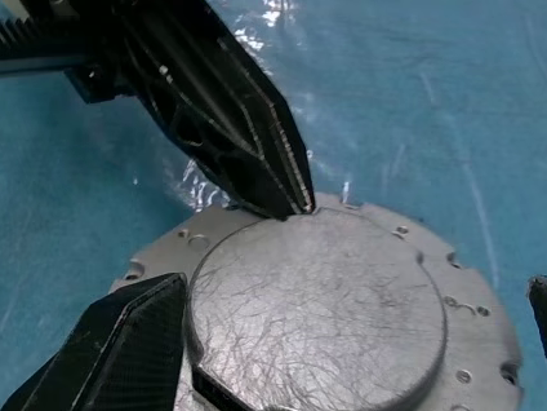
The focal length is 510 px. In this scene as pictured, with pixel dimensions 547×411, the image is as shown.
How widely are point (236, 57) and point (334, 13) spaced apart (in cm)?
18.7

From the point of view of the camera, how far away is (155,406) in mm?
80

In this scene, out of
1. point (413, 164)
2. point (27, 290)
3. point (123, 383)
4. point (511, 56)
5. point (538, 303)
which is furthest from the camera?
point (511, 56)

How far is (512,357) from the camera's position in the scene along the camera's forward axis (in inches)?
4.37

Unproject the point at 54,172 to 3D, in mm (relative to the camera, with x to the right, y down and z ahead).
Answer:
(-84, -12, 202)

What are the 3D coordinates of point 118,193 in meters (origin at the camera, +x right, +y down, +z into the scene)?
(-0.059, -0.004, 0.197)

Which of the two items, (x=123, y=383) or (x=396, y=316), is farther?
(x=396, y=316)

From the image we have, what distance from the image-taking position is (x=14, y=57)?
140mm

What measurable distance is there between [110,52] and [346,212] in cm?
8.3

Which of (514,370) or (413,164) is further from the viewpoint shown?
(413,164)

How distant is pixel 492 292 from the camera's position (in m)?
0.13

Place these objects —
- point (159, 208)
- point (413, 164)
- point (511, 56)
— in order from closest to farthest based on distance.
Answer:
point (159, 208) < point (413, 164) < point (511, 56)

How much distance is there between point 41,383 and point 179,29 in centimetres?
11.0

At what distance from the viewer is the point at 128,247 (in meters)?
0.18

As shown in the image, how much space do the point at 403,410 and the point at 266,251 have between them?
0.159 feet

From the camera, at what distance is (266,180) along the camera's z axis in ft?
0.44

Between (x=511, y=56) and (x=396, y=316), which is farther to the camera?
(x=511, y=56)

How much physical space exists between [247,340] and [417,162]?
14.8 centimetres

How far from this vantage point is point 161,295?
8.7cm

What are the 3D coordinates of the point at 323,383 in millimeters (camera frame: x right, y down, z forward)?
(10, 36, 99)

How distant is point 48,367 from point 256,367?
0.04 meters

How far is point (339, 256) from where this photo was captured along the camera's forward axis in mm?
124

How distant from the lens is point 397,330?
10.9cm
